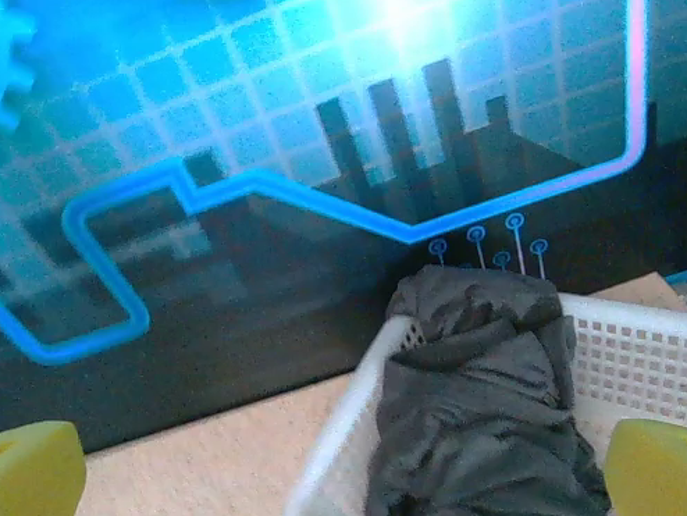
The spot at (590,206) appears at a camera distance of 49.8 cm.
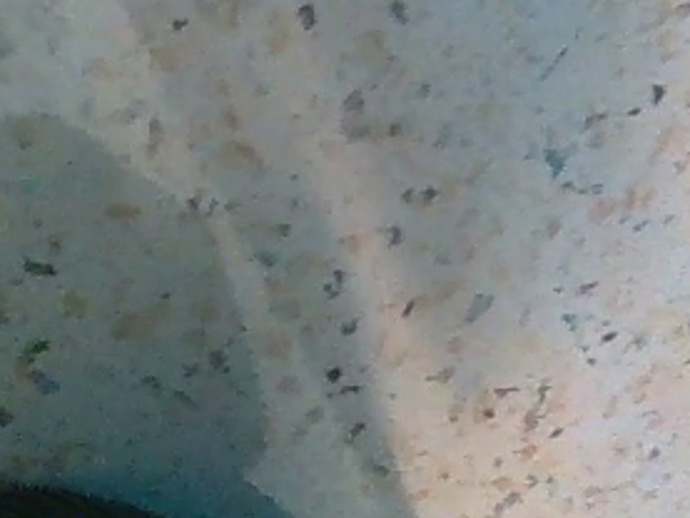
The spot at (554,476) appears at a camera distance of 12.5 cm.
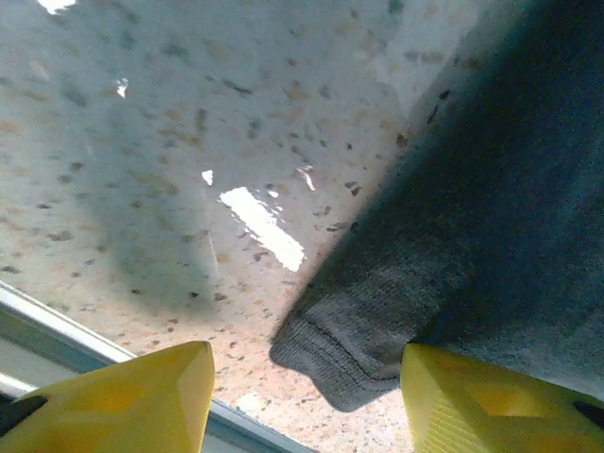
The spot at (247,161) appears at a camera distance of 7.3 cm.
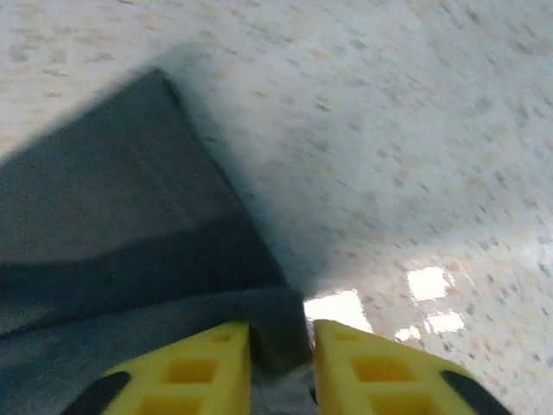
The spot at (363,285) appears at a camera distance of 12.4 cm.
